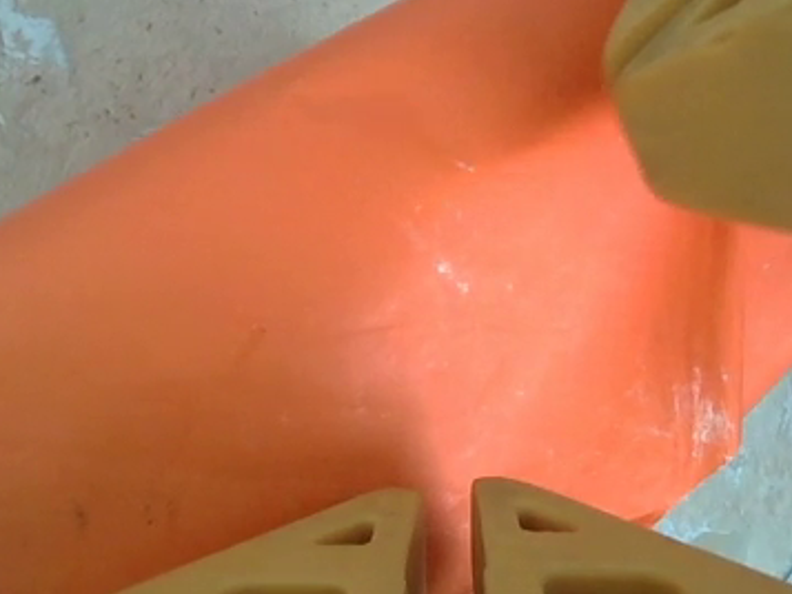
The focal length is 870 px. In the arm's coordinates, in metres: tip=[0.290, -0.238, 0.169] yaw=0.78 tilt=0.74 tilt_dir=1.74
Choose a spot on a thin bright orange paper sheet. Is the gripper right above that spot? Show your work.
Thin bright orange paper sheet: at (242, 342)
Where the gripper would land: (439, 517)
Gap right in the picture ≈ -0.023 m
Gap up in the picture ≈ 0.018 m
Picture right, in the arm's axes = (cos(yaw), sin(yaw)) = (cos(0.78), sin(0.78)) = (0.711, 0.703)
Picture up, in the arm's axes = (-sin(yaw), cos(yaw)) = (-0.703, 0.711)
Move = gap right × picture right + gap up × picture up = -0.023 × (0.711, 0.703) + 0.018 × (-0.703, 0.711) = (-0.029, -0.003) m
Goal = tip + move = (0.290, -0.238) + (-0.029, -0.003) = (0.261, -0.241) m
Distance to move = √((-0.029)² + (-0.003)²) = 0.029 m
Lined up (within 0.02 m)? 0.029 ≥ 0.02, so no
